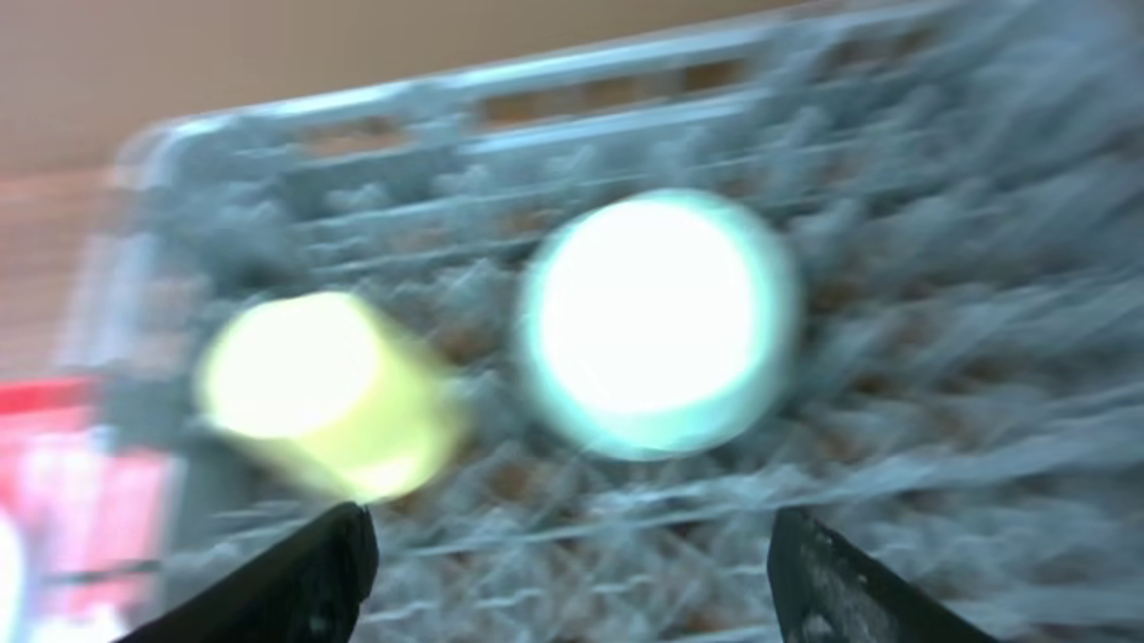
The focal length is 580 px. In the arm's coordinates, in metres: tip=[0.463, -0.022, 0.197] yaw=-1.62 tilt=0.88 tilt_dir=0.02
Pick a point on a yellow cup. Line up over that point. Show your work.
Yellow cup: pixel (331, 393)
Where the gripper would land: (603, 574)
Gap right in the image ≈ -0.094 m
Gap up in the image ≈ 0.056 m
Image right, in the arm's axes = (cos(yaw), sin(yaw)) = (cos(-1.62), sin(-1.62)) = (-0.049, -0.999)
Image up, in the arm's axes = (-sin(yaw), cos(yaw)) = (0.999, -0.049)
Move = gap right * image right + gap up * image up = -0.094 * (-0.049, -0.999) + 0.056 * (0.999, -0.049) = (0.061, 0.091) m
New position = tip + move = (0.463, -0.022) + (0.061, 0.091) = (0.524, 0.069) m
Distance to move = sqrt(0.061^2 + 0.091^2) = 0.110 m
Already lined up (within 0.02 m)? 0.110 >= 0.02, so no
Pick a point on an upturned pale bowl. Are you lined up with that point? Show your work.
Upturned pale bowl: pixel (660, 322)
Where the gripper would land: (603, 574)
Gap right in the image ≈ 0.027 m
Gap up in the image ≈ 0.089 m
Image right, in the arm's axes = (cos(yaw), sin(yaw)) = (cos(-1.62), sin(-1.62)) = (-0.049, -0.999)
Image up, in the arm's axes = (-sin(yaw), cos(yaw)) = (0.999, -0.049)
Move = gap right * image right + gap up * image up = 0.027 * (-0.049, -0.999) + 0.089 * (0.999, -0.049) = (0.088, -0.031) m
New position = tip + move = (0.463, -0.022) + (0.088, -0.031) = (0.551, -0.053) m
Distance to move = sqrt(0.088^2 + (-0.031)^2) = 0.093 m
Lined up (within 0.02 m)? 0.093 >= 0.02, so no
